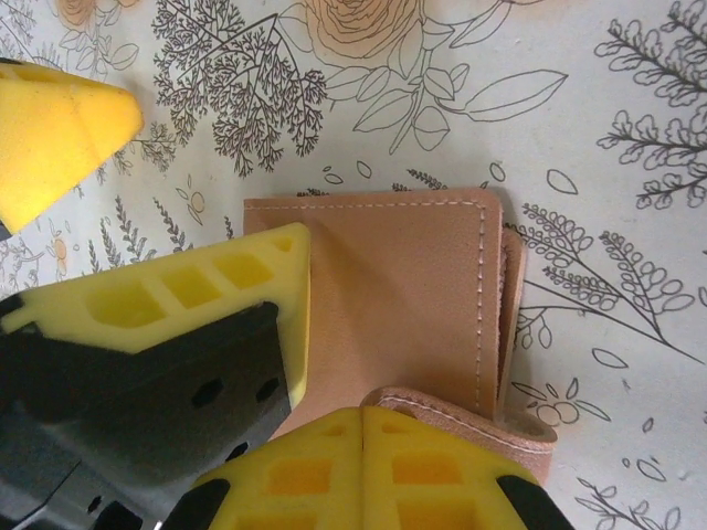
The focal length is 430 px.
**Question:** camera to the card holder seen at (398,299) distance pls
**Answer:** 10.2 cm

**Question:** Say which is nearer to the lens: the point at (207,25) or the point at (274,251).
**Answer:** The point at (274,251)

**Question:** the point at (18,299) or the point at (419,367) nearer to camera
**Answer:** The point at (18,299)

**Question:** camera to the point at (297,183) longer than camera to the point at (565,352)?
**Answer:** Yes

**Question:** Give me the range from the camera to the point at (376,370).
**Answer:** 10.9 cm

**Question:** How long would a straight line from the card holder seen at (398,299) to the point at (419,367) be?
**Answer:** 1.6 cm

